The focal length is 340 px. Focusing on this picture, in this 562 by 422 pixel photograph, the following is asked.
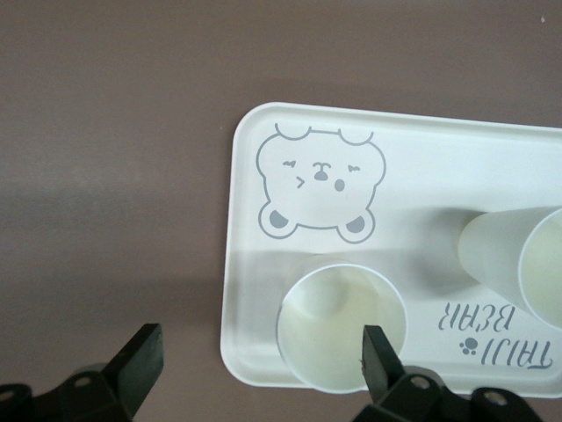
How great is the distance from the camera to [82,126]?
0.858 ft

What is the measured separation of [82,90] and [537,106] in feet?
1.199

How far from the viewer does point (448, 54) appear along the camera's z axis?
272 millimetres

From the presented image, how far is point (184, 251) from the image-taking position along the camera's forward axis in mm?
271

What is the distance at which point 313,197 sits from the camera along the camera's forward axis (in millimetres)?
270

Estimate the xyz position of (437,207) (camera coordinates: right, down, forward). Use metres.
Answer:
(0.125, -0.006, 0.276)

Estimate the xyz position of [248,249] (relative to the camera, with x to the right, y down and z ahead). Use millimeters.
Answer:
(-28, 27, 270)

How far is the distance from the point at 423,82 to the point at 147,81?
0.219 meters

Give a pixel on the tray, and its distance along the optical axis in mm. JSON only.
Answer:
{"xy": [250, 264], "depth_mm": 270}

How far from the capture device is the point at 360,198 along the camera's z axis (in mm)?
272

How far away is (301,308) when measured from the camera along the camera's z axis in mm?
274

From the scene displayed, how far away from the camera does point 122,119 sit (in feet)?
0.862

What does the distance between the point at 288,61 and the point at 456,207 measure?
0.179 metres

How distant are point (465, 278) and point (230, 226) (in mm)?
198

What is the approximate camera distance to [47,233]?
0.265 meters

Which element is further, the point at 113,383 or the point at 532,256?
the point at 532,256

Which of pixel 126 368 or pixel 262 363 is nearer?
pixel 126 368
